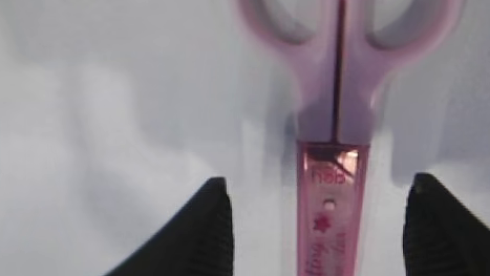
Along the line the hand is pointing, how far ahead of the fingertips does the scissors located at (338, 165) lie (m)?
0.01 metres
